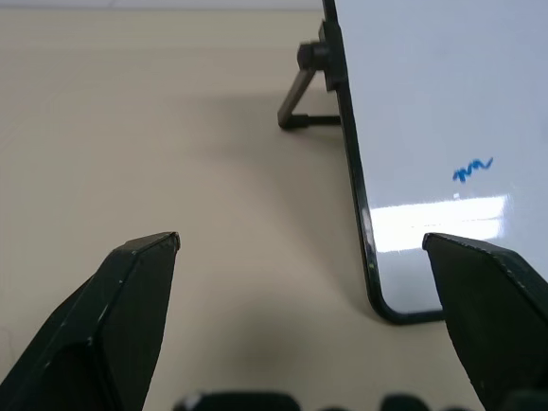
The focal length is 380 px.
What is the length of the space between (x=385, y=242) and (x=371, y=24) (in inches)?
4.27

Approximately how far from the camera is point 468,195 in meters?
0.169

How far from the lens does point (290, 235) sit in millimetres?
197

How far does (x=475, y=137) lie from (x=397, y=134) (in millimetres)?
37

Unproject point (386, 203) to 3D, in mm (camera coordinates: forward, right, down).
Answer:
(167, 50, -1)

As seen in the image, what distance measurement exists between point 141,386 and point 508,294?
0.073 m

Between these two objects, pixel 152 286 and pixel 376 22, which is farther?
pixel 376 22

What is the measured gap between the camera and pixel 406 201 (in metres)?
0.168

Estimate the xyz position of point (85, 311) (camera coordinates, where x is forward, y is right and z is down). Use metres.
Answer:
(0.062, -0.032, 0.018)

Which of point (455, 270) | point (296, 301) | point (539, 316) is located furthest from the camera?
point (296, 301)

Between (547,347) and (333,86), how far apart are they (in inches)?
5.72

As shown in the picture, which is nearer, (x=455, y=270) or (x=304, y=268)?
(x=455, y=270)

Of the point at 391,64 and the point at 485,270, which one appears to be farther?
the point at 391,64

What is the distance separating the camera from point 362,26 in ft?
0.608

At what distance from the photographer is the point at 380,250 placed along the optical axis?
0.161 m

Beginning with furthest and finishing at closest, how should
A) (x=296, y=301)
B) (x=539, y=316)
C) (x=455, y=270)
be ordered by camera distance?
(x=296, y=301) → (x=455, y=270) → (x=539, y=316)

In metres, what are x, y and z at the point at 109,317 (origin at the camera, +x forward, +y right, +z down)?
(0.061, -0.027, 0.019)

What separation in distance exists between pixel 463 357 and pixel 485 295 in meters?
0.016

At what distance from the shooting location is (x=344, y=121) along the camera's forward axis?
0.176 metres

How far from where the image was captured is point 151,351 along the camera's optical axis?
79mm

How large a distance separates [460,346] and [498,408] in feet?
0.049

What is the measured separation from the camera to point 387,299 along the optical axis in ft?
0.509

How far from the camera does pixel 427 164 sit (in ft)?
0.563
